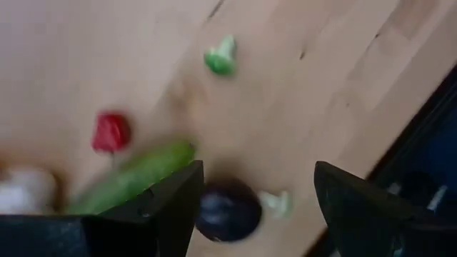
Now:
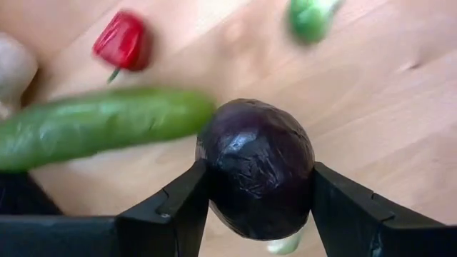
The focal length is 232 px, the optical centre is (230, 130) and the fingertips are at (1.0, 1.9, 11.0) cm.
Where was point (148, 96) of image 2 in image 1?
[145, 159]
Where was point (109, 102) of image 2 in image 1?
[122, 177]
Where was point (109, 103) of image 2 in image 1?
[122, 178]
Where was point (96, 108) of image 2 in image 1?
[115, 185]
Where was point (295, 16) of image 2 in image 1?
[212, 66]
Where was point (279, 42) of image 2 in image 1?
[210, 82]
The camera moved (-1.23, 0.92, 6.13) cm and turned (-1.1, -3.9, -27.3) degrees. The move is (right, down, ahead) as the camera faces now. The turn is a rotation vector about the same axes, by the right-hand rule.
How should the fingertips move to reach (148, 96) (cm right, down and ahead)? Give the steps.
In image 1: (145, 159)
Lens distortion: small, but the shift is too small to rely on once the turn is undone
Estimated depth ~ 13.8 cm
Right of the camera = (x - centre x) * depth / focal length = (148 - 230) * 13.8 / 232 = -4.9 cm
Down from the camera = (y - centre y) * depth / focal length = (96 - 130) * 13.8 / 232 = -2.0 cm
Offset = (right, down, depth) - fingertips = (-4.9, -2.0, 13.8) - (1.0, 1.9, 11.0) = (-5.9, -3.9, 2.8) cm
Between the fingers? no
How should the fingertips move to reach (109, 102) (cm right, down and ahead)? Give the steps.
In image 1: (122, 177)
Lens distortion: small
Corrected for the turn = (122, 177) rotated by (1.1, 3.9, 27.3) degrees = (132, 122)
Shift in x = 132 - 109 = 23 px
Pixels from centre = 132 - 230 = -98 px
Depth = (focal length * move right - pixels from centre * move ahead) / shift = (232 * (-1.23) - (-98) * 6.13) / 23 = (-285.36 - (-600.74)) / 23 = 315.38 / 23 = 13.7 cm
Right of the camera = (x - centre x) * depth / focal length = (109 - 230) * 13.7 / 232 = -7.1 cm
Down from the camera = (y - centre y) * depth / focal length = (102 - 130) * 13.7 / 232 = -1.7 cm
Offset = (right, down, depth) - fingertips = (-7.1, -1.7, 13.7) - (1.0, 1.9, 11.0) = (-8.1, -3.6, 2.7) cm
Between the fingers? no
